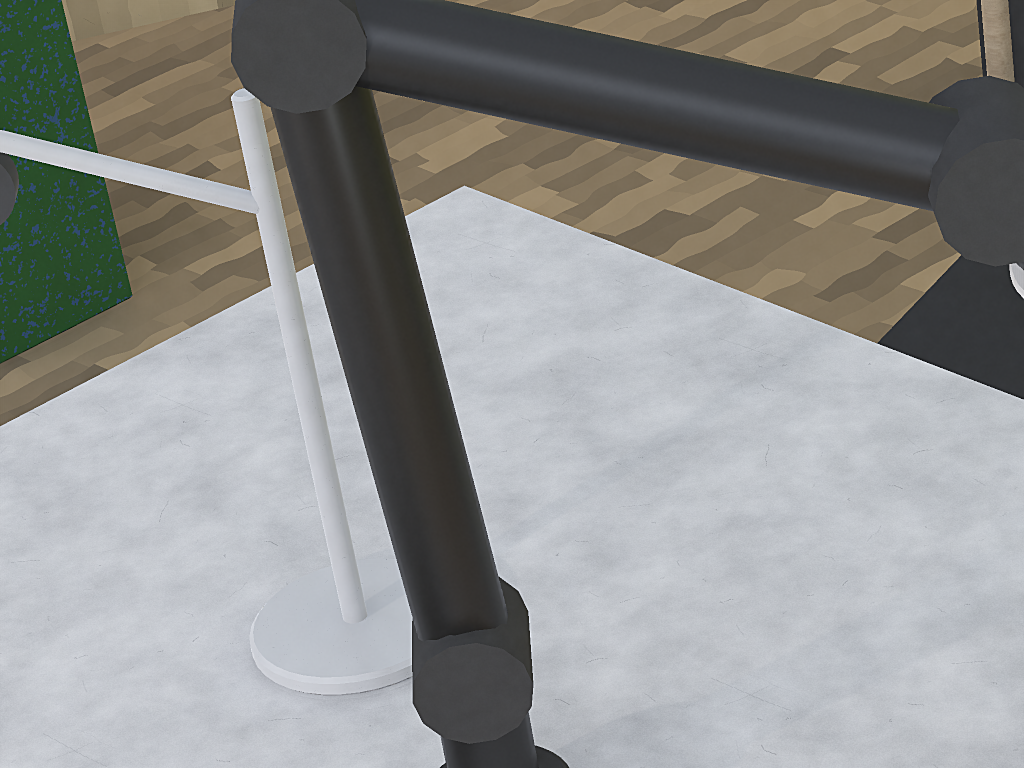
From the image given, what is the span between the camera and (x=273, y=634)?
201.0cm

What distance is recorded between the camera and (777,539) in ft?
6.701

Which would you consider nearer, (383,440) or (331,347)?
(383,440)

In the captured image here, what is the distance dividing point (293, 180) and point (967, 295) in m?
1.540

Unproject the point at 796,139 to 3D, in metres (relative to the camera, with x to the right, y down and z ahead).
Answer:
(0.137, -0.118, 1.507)

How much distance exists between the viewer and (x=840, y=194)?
4276 millimetres

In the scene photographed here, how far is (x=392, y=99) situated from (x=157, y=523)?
2652mm

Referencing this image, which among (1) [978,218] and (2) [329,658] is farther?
(2) [329,658]

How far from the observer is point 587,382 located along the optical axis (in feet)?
7.409

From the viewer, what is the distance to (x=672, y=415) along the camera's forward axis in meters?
2.200

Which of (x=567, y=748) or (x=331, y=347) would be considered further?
(x=331, y=347)

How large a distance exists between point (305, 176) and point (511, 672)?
1.028 ft

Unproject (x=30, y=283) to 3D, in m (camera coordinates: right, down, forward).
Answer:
(-0.647, -0.135, 4.207)

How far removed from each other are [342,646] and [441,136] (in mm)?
2701

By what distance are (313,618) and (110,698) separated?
0.456 ft

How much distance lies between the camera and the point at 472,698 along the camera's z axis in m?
1.727

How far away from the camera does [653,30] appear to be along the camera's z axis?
485.2 cm

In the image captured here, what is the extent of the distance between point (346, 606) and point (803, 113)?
2.023 feet

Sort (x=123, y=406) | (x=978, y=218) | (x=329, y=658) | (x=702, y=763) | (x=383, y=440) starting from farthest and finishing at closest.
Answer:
1. (x=123, y=406)
2. (x=329, y=658)
3. (x=702, y=763)
4. (x=383, y=440)
5. (x=978, y=218)

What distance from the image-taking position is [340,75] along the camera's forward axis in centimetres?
154.1

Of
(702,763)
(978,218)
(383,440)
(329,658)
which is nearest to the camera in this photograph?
(978,218)

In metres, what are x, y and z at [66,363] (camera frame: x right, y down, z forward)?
(-0.596, -0.027, 4.191)

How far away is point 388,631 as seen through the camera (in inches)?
78.45
